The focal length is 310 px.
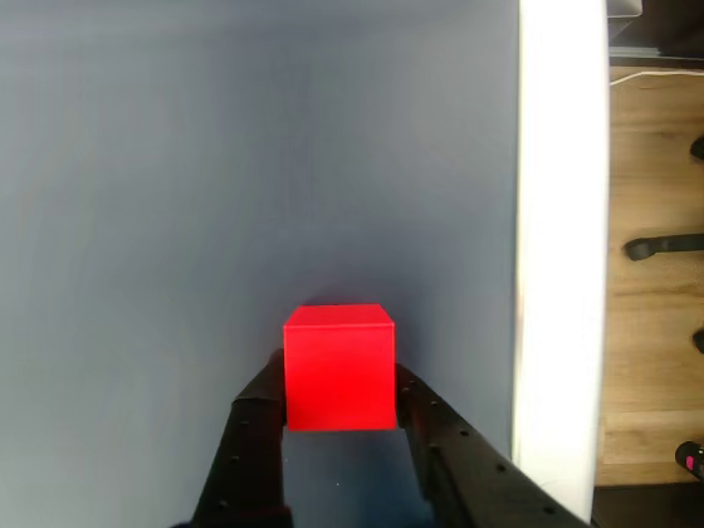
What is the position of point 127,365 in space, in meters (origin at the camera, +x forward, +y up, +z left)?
(0.145, -0.051, 0.112)

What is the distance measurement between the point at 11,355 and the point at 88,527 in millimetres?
97

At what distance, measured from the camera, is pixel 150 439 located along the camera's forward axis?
5.72 inches

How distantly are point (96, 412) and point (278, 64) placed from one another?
0.635ft

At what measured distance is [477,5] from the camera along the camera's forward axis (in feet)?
0.499

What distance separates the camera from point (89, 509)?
14.4 cm

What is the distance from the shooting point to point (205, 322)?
0.147 meters

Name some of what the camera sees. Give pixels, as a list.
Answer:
- red cube (340, 366)

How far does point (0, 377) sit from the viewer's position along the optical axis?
0.463 ft

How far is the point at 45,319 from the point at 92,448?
0.069 meters

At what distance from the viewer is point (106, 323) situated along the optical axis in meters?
0.144

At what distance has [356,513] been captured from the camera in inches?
5.78

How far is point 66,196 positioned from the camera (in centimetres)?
14.3

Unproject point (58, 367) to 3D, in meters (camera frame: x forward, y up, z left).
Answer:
(0.143, -0.052, 0.147)
